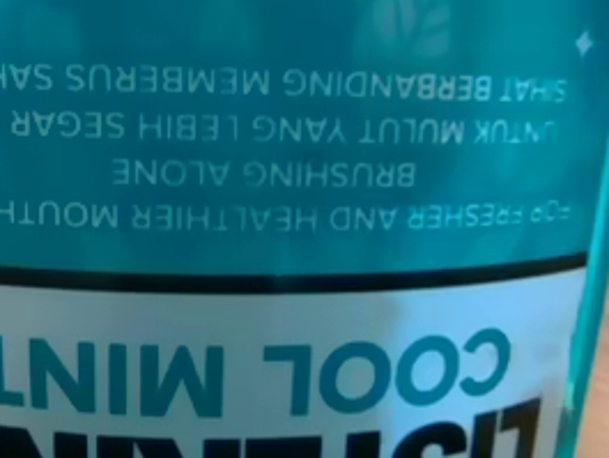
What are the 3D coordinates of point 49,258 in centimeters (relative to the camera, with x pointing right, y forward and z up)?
(-1.9, 5.4, -0.2)

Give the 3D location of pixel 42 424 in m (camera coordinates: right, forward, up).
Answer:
(-0.021, 0.056, -0.015)

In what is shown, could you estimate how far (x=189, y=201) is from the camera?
5.4 centimetres

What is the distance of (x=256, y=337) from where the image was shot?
0.057 meters

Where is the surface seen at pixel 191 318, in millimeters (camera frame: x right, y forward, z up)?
(-9, 56, -7)

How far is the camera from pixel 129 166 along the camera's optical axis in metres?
0.053

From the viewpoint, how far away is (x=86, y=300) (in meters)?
0.055

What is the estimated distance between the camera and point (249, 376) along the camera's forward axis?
0.057m

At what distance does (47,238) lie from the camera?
5.4 cm

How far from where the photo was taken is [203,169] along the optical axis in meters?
0.054

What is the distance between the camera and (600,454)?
0.295 metres

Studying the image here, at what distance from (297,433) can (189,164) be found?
2.3 centimetres

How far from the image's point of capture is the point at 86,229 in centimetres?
5.4
